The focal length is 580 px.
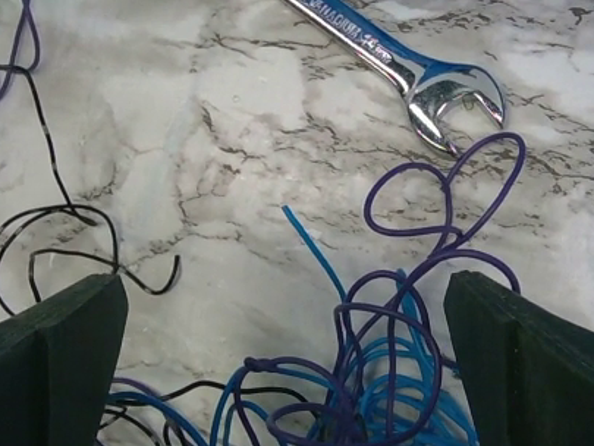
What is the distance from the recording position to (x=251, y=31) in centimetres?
20.8

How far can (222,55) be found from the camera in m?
0.211

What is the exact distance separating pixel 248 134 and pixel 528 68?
0.314 feet

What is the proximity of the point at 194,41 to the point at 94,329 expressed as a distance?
0.125 m

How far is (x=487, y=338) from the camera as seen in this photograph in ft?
0.394

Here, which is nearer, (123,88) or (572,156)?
(572,156)

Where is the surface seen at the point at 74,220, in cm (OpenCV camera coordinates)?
(-8.5, -0.1, 22.1)

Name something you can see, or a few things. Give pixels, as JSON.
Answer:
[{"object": "cables", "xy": [333, 443]}]

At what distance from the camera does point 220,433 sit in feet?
0.644

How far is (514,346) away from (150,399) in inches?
5.45

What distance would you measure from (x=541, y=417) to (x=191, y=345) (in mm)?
135

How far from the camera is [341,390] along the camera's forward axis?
17.7cm

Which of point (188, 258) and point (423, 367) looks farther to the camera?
point (188, 258)

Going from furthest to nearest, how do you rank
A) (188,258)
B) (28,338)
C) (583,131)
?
(188,258), (583,131), (28,338)

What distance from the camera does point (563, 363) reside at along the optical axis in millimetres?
85

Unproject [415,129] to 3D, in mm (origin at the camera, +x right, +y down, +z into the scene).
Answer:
(39, -30, 186)

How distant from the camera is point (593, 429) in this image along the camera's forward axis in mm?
76

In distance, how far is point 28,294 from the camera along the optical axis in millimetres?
224
